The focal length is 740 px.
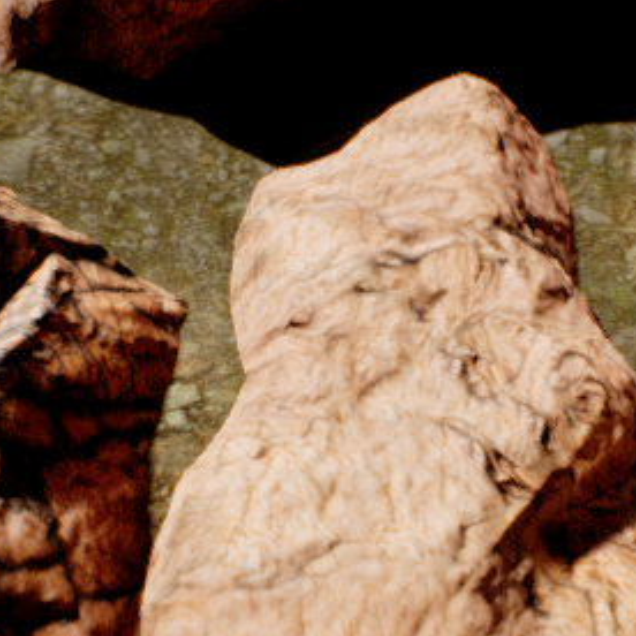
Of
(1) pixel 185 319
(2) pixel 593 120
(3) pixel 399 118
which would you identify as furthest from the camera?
(2) pixel 593 120

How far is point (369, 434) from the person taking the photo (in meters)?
15.9

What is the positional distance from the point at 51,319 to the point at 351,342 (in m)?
6.44

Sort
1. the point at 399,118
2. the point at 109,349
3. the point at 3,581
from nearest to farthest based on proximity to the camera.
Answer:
1. the point at 3,581
2. the point at 109,349
3. the point at 399,118

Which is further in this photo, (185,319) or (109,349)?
(185,319)

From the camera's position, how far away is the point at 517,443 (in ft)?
49.3

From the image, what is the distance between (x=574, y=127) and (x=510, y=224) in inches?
305

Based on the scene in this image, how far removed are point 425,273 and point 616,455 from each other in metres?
5.92

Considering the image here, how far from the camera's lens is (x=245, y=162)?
23.0m

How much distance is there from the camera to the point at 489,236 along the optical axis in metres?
18.4

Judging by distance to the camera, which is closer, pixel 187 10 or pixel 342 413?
pixel 342 413

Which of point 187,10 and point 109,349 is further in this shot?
point 187,10

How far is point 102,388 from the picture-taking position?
15901 millimetres

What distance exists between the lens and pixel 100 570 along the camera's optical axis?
45.4 ft

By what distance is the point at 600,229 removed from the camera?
22624 mm

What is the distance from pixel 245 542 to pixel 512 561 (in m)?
5.30

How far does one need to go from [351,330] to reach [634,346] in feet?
28.4

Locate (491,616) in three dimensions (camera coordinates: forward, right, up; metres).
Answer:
(14.05, 3.37, -5.76)

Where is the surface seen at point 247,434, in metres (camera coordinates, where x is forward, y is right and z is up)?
(16.18, -1.52, -2.57)

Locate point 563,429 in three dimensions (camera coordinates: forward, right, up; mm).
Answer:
(15152, 5119, -2340)

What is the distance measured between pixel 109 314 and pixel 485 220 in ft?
31.4

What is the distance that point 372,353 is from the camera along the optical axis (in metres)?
16.6

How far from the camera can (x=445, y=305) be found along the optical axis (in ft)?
56.4
